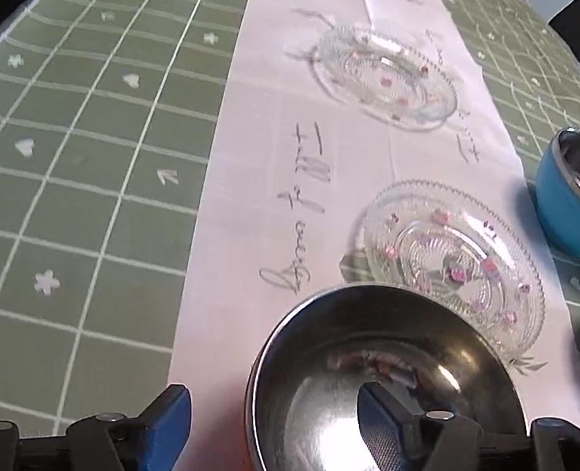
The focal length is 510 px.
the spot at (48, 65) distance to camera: 35.8 centimeters.
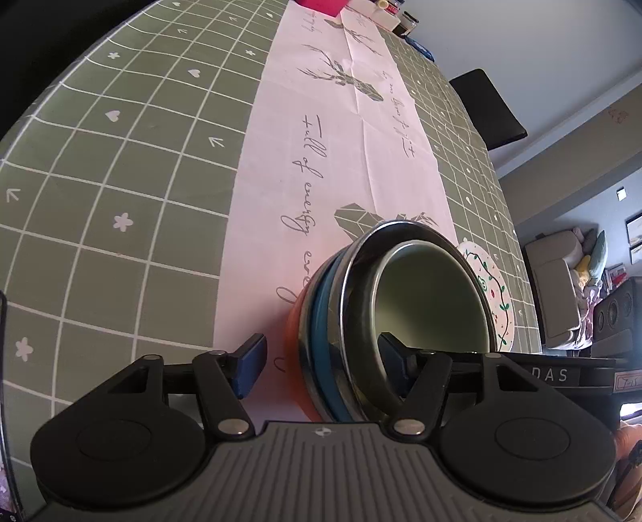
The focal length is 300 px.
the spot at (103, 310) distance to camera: 14.1 centimeters.
